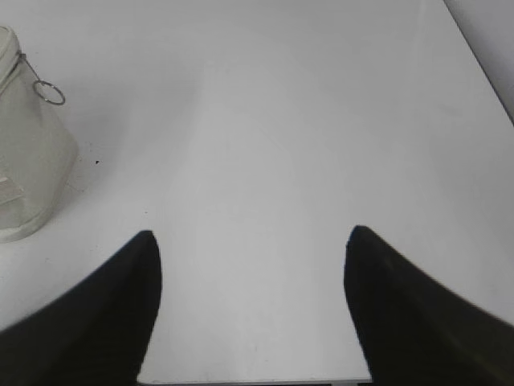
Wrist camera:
Input: Left or right of the gripper: the bag at <28, 153>?
Output: left
Input: What is the projected distance from the fingertips to the bag at <28, 153> along the approach direction?
Output: 21.1 cm
